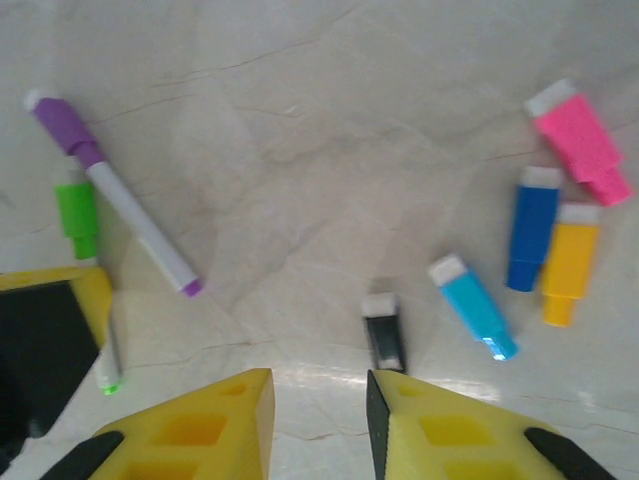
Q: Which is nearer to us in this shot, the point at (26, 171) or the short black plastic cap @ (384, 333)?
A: It's the short black plastic cap @ (384, 333).
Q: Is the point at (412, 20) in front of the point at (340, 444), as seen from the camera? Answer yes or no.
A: Yes
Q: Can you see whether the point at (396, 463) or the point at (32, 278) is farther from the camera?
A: That would be the point at (32, 278).
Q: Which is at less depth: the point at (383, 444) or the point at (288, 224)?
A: The nearer one is the point at (383, 444).
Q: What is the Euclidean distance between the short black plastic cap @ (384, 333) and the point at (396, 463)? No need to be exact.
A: ~87 mm
